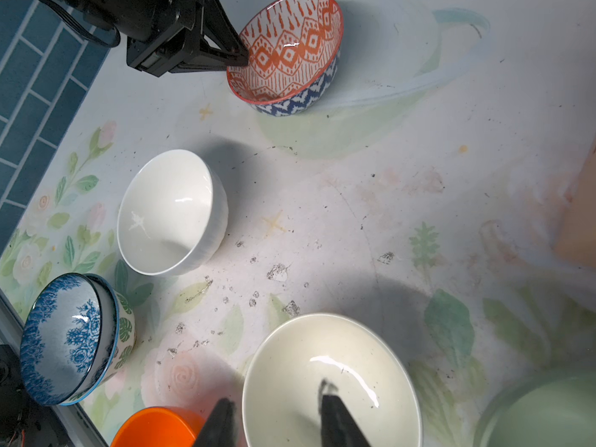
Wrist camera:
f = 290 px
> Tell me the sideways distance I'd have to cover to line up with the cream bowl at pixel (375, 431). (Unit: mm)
Right: 80 millimetres
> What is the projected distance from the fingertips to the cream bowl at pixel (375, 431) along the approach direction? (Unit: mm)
74 millimetres
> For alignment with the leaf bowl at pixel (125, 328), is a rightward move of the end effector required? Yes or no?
No
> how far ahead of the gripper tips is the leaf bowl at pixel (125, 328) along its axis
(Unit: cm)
16.1 centimetres
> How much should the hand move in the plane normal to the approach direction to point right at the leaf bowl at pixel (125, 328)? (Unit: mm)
Left: 148 millimetres; down: 115 millimetres
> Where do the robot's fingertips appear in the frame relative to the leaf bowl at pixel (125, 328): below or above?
Below
